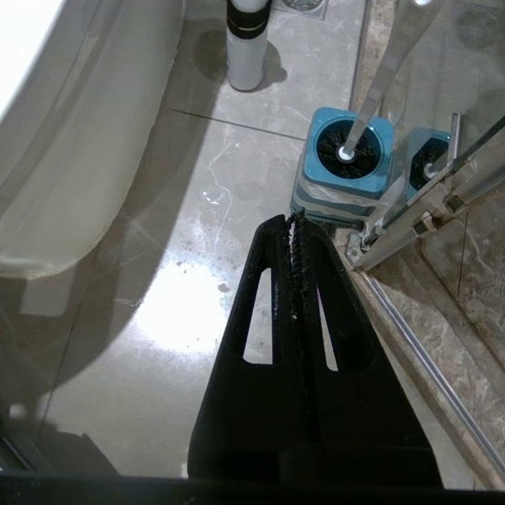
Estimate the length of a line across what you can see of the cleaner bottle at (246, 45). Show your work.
Actual span ≈ 5.5 cm
Opposite edges: (226, 45), (266, 45)
Span in the image = 266 − 226 = 40 px
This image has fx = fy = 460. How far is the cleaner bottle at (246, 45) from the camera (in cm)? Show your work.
Depth = focal length × actual span / span in the image = 460 × 5.5 / 40 = 63.2 cm
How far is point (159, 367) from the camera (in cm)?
60.5
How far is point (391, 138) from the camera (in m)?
0.522
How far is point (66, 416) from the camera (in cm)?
58.7
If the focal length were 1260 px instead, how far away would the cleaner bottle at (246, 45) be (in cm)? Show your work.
Depth = focal length × actual span / span in the image = 1260 × 5.5 / 40 = 173.2 cm
